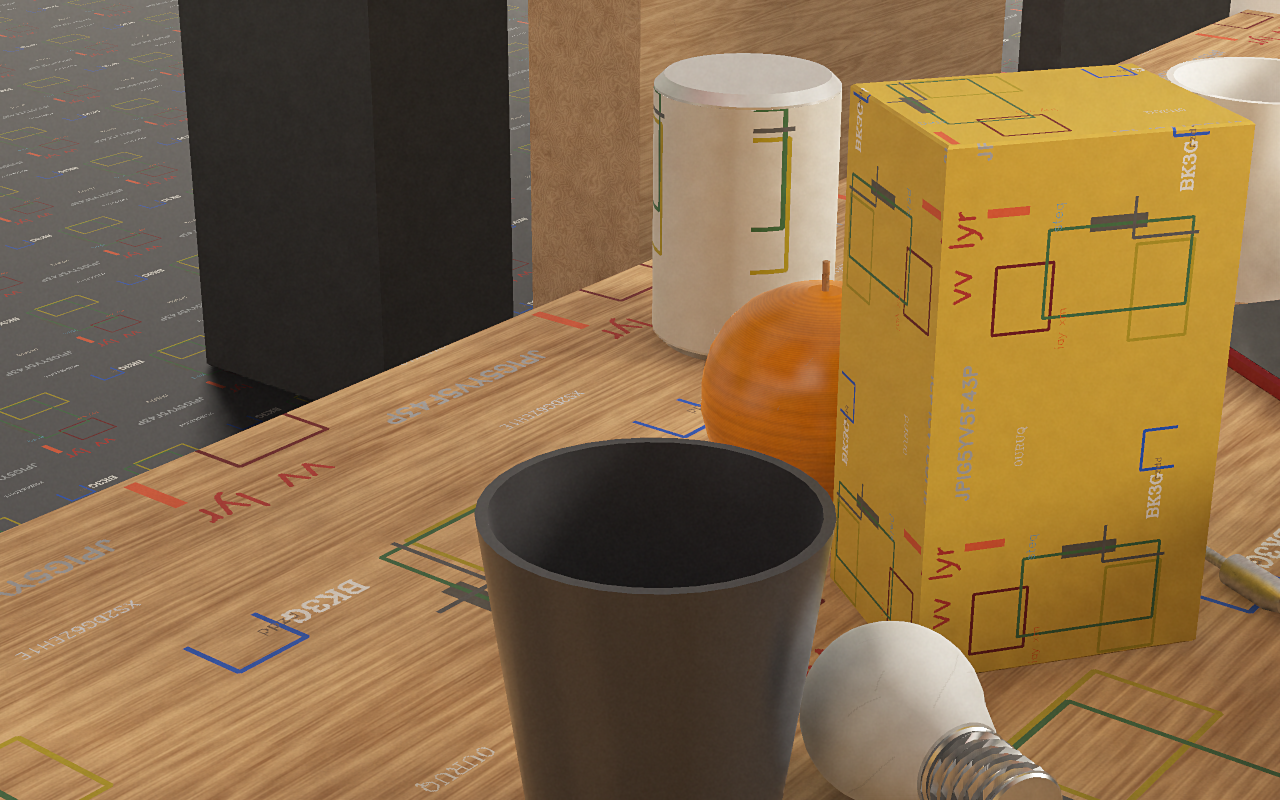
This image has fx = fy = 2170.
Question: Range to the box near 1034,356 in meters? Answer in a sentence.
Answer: The distance between the lens and the box near 1034,356 is 0.602 meters.

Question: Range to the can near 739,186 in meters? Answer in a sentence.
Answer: The distance between the lens and the can near 739,186 is 0.832 meters.

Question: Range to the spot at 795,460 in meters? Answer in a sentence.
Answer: The distance between the lens and the spot at 795,460 is 0.704 meters.

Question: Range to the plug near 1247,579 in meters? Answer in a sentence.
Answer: The distance between the lens and the plug near 1247,579 is 0.676 meters.

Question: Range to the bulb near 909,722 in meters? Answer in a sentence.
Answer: The distance between the lens and the bulb near 909,722 is 0.543 meters.

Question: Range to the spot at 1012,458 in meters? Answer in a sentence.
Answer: The distance between the lens and the spot at 1012,458 is 0.613 meters.

